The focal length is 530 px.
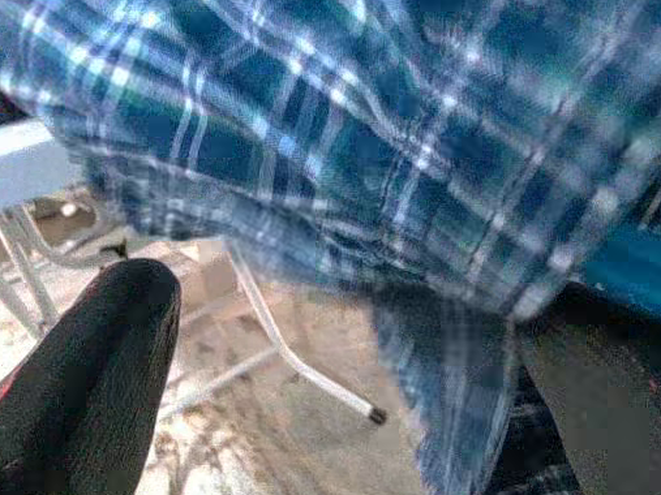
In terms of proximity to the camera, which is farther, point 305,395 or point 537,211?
point 305,395

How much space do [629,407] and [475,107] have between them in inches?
1.67

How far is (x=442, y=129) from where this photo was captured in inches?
2.64

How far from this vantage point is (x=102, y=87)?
0.084 metres

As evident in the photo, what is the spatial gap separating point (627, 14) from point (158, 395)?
8.6 cm

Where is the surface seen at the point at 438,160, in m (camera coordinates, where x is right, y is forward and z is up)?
(0.014, 0.068, 0.011)

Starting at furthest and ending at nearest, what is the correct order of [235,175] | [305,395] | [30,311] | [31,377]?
[305,395]
[30,311]
[235,175]
[31,377]

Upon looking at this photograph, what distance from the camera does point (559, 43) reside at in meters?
0.066

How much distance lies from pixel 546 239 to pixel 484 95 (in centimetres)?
2.0

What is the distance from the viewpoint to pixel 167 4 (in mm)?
79

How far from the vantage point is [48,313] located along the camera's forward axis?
0.828 meters

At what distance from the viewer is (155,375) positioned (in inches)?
3.35

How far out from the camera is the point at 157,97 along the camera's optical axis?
0.081 m

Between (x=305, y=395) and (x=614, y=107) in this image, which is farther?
(x=305, y=395)

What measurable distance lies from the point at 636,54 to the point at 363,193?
36 mm

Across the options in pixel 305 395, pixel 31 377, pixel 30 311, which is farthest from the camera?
pixel 305 395

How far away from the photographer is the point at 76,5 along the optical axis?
8.7 cm

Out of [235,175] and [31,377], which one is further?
[235,175]

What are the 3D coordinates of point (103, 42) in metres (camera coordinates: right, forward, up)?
(-0.036, 0.084, 0.033)

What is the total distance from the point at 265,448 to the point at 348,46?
983mm

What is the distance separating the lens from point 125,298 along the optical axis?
0.081 meters

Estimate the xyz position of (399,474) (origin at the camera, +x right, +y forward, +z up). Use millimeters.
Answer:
(117, 887, -385)
